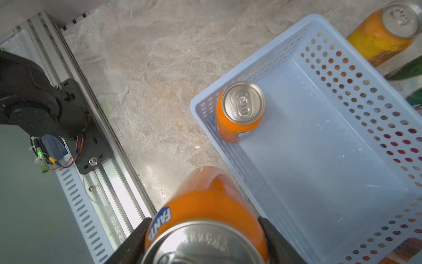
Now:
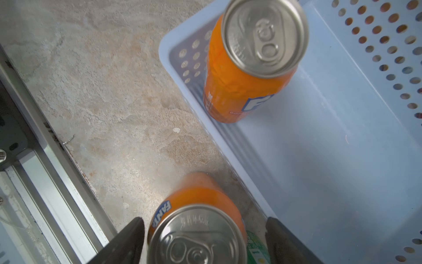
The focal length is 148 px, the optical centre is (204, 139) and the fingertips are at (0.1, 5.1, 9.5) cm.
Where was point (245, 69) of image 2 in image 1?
[232, 120]
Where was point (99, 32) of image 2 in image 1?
[150, 85]
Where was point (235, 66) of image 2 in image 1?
[228, 119]
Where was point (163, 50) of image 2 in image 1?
[192, 106]
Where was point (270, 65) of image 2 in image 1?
[246, 118]
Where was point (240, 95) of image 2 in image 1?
[232, 130]
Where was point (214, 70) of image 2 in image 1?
[218, 118]
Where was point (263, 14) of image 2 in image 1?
[242, 94]
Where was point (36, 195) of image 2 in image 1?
[110, 186]
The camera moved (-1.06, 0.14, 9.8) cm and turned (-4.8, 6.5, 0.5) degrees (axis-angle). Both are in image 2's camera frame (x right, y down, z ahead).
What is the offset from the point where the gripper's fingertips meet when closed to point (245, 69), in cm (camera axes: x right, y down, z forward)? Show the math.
Match in image 1: (232, 120)
Lens distortion: small
Without the rotation = (232, 120) rotated by (4.8, -6.5, -0.5) degrees = (215, 107)
Shift in y = 107 - 69 = 38 px
Pixels from centre = 107 - 139 = -32 px
Depth = (focal length · move down - pixels from centre · move ahead) / shift = (148 · 0.14 - (-32) · 9.8) / 38 = (20.72 - (-313.6)) / 38 = 334.32 / 38 = 8.8 cm
Right of the camera ≈ 2.4 cm
Down from the camera ≈ -3.9 cm
Offset = (right, down, depth) - fingertips = (2.4, -3.9, 8.8) - (0.1, 5.1, 9.5) = (2.3, -9.0, -0.7) cm
Between the fingers? no
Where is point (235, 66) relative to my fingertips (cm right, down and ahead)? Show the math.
Match in image 1: (228, 119)
Lens distortion: small
Without the rotation = (228, 119) rotated by (4.8, -6.5, -0.5) degrees = (211, 106)
Shift in y = 106 - 66 = 40 px
Pixels from centre = 106 - 139 = -33 px
Depth = (focal length · move down - pixels from centre · move ahead) / shift = (148 · 0.14 - (-33) · 9.8) / 40 = (20.72 - (-323.4)) / 40 = 344.12 / 40 = 8.6 cm
Right of the camera ≈ 1.8 cm
Down from the camera ≈ -3.9 cm
Offset = (right, down, depth) - fingertips = (1.8, -3.9, 8.6) - (0.1, 5.1, 9.5) = (1.7, -9.0, -0.9) cm
Between the fingers? no
